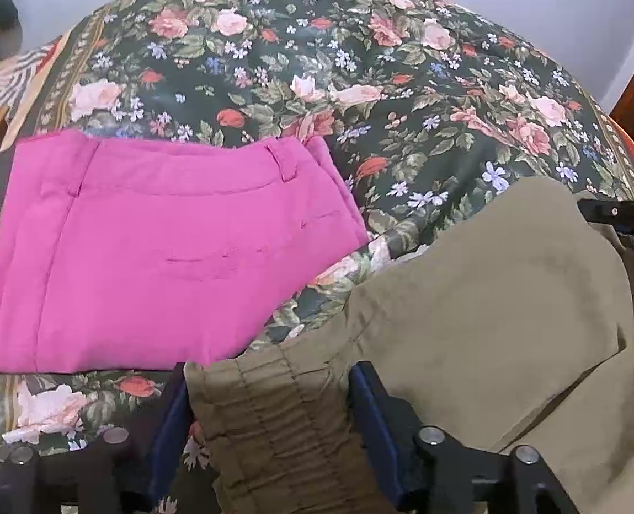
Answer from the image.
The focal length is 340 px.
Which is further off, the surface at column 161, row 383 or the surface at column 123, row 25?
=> the surface at column 123, row 25
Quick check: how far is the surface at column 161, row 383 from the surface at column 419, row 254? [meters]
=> 0.149 meters
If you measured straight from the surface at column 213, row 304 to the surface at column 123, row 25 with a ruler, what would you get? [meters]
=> 0.364 meters
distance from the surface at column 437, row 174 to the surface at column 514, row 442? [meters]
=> 0.129 meters
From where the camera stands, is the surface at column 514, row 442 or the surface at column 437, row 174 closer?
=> the surface at column 514, row 442
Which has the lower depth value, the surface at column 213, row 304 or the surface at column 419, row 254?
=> the surface at column 419, row 254
